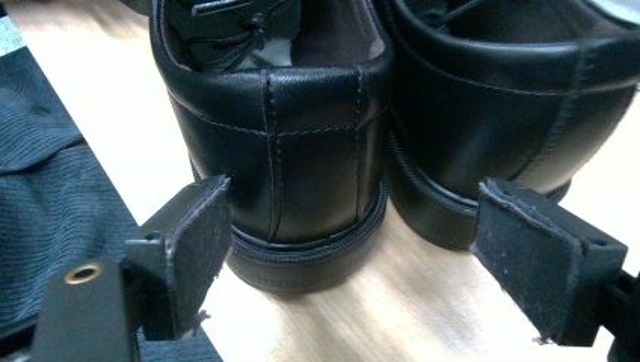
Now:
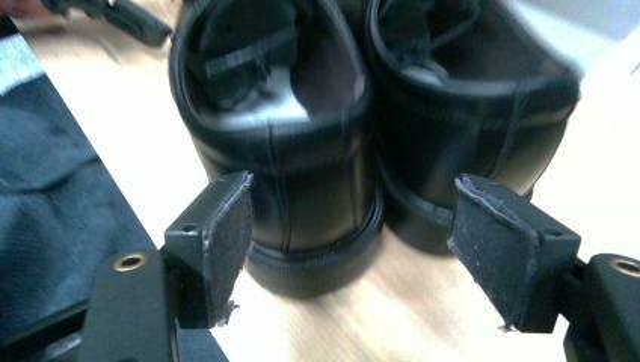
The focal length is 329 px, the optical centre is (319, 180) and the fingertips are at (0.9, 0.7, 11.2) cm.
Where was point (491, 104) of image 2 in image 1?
[546, 65]
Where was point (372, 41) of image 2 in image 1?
[395, 1]
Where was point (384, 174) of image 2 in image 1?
[398, 155]
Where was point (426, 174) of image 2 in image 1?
[450, 157]
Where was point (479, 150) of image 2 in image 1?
[519, 127]
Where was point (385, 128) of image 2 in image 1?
[404, 105]
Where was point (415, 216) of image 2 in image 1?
[433, 205]
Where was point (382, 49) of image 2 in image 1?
[404, 7]
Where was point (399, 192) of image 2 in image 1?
[414, 177]
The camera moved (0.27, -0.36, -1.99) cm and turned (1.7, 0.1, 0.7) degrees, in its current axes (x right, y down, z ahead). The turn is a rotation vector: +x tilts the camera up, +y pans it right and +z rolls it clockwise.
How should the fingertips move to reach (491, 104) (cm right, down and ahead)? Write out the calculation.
Match in image 1: (546, 65)
Lens distortion: small
With the camera's turn undone = (546, 65) rotated by (-1.7, -0.1, -0.7) degrees = (542, 73)
Disparity in x = 542 - 491 = 51 px
Pixels from centre = 542 - 319 = 223 px
Depth = (focal length * move right - pixels from centre * move ahead) / disparity = (329 * 0.27 - 223 * (-1.99)) / 51 = (88.83 - (-443.77)) / 51 = 532.6 / 51 = 10.4 cm
Right of the camera = (x - centre x) * depth / focal length = (491 - 319) * 10.4 / 329 = 5.4 cm
Down from the camera = (y - centre y) * depth / focal length = (104 - 180) * 10.4 / 329 = -2.4 cm
From the fingertips = (right, down, depth) - fingertips = (5.4, -2.4, 10.4) - (0.9, 0.7, 11.2) = (4.5, -3.1, -0.8) cm
Would the fingertips close on that exact spot? no
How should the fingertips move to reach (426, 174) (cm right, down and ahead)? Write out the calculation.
Match in image 1: (450, 157)
Lens distortion: small
With the camera's turn undone = (450, 157) rotated by (-1.7, -0.1, -0.7) degrees = (449, 165)
Disparity in x = 449 - 426 = 23 px
Pixels from centre = 449 - 319 = 130 px
Depth = (focal length * move right - pixels from centre * move ahead) / disparity = (329 * 0.27 - 130 * (-1.99)) / 23 = (88.83 - (-258.7)) / 23 = 347.53 / 23 = 15.1 cm
Right of the camera = (x - centre x) * depth / focal length = (426 - 319) * 15.1 / 329 = 4.9 cm
Down from the camera = (y - centre y) * depth / focal length = (174 - 180) * 15.1 / 329 = -0.3 cm
From the fingertips = (right, down, depth) - fingertips = (4.9, -0.3, 15.1) - (0.9, 0.7, 11.2) = (4.0, -1.0, 3.9) cm
Would the fingertips close on that exact spot? no
